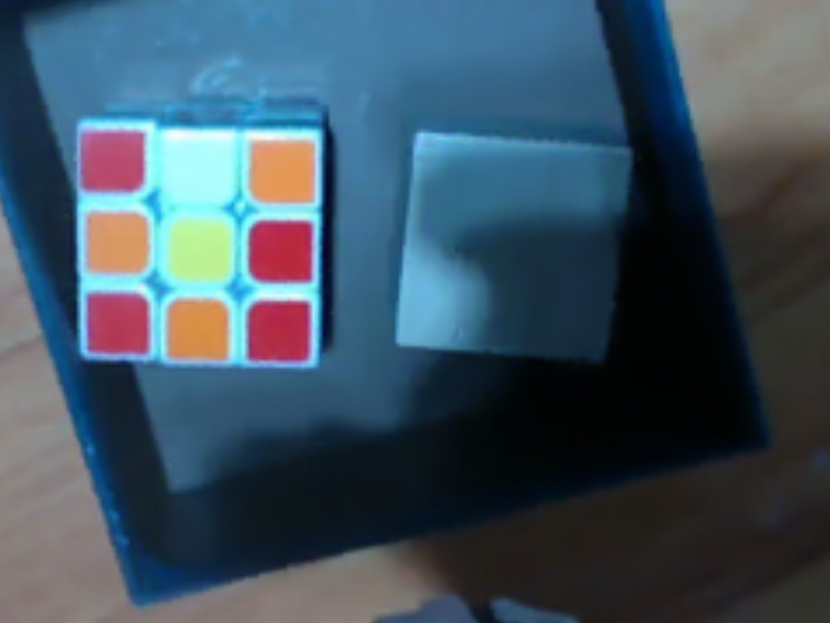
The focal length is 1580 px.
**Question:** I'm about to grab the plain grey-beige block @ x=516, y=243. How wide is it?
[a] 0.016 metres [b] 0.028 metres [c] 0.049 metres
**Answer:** [c]

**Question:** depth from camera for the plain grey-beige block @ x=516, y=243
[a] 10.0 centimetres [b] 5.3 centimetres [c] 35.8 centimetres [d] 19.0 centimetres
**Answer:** [c]

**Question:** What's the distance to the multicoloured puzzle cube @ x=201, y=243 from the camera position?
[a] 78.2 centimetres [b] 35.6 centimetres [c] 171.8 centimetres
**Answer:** [b]

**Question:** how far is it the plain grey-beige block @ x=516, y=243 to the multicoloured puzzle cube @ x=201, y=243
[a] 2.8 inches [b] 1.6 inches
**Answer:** [a]

